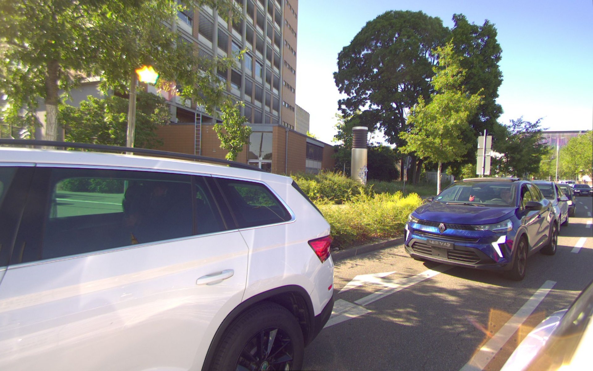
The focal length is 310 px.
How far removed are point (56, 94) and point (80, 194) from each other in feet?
10.8

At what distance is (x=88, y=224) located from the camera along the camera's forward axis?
258 cm

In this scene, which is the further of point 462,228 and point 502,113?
point 502,113

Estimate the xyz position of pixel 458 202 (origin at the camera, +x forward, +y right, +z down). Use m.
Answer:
(5.65, 3.05, 0.36)

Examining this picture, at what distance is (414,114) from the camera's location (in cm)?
1135

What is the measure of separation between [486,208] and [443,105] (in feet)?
24.0

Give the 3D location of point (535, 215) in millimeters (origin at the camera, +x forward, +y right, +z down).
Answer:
(5394, 4280, 562)

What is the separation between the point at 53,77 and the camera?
12.4 feet

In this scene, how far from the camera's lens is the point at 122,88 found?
413 cm

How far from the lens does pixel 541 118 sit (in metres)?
27.5

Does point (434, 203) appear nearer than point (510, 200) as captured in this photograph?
Yes

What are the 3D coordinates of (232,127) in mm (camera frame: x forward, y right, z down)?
(17387, -3421, -2987)

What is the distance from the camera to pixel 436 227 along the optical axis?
5011 millimetres

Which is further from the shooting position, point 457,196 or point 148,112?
point 148,112

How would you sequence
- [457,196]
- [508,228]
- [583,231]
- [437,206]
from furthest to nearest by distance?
[583,231] → [457,196] → [437,206] → [508,228]

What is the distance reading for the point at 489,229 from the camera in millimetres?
4551

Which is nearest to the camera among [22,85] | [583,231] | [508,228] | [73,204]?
[73,204]

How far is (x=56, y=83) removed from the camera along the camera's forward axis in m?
3.79

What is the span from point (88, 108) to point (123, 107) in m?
2.20

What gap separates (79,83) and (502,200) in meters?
7.58

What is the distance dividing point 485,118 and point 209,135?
28653 millimetres

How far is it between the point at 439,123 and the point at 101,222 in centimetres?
1051

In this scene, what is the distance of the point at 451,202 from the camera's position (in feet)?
18.8
